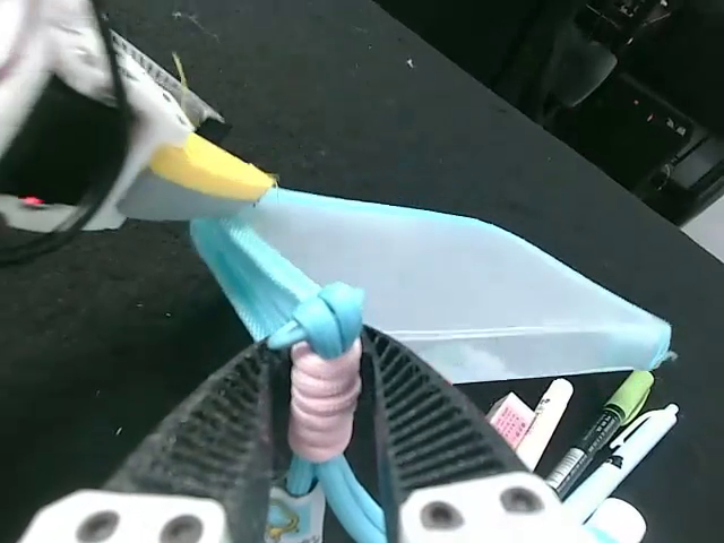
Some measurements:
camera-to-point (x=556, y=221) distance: 0.376 metres
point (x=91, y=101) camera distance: 0.112 metres
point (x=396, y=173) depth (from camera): 0.352 metres
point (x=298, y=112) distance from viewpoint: 0.361 metres
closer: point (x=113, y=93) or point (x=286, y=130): point (x=113, y=93)
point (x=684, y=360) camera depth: 0.330 metres
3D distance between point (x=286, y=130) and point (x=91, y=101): 0.239 metres
